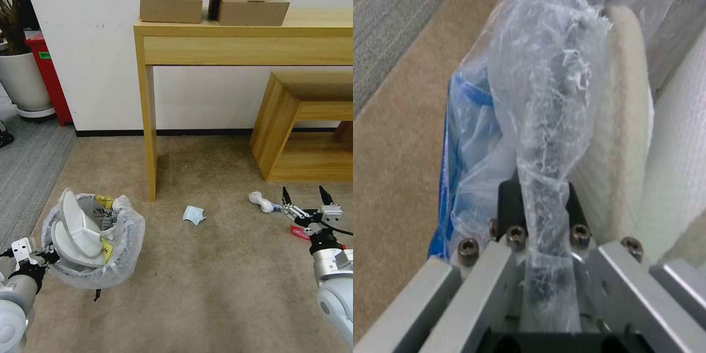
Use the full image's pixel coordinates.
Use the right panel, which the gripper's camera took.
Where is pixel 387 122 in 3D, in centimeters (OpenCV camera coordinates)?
(-29.5, -8.4, 47.3)

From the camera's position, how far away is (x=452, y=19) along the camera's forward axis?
0.693 metres

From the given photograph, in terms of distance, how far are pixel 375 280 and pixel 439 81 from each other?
368 millimetres

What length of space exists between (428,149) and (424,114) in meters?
0.074

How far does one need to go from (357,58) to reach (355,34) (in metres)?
0.070

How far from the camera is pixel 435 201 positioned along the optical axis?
0.436 meters

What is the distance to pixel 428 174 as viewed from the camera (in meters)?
0.453

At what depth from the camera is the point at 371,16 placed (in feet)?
1.943

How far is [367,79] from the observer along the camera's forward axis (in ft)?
1.651

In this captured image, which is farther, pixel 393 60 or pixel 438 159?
pixel 393 60

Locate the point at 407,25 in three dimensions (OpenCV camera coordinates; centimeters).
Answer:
(-33.2, -30.9, 62.0)

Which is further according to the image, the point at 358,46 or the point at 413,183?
the point at 358,46

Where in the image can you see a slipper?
(618, 147)

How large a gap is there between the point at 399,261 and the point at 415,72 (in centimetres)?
35.4

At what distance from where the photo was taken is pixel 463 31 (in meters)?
0.685

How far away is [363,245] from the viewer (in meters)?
0.362

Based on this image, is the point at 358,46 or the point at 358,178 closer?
the point at 358,178

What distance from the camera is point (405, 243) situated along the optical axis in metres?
0.385
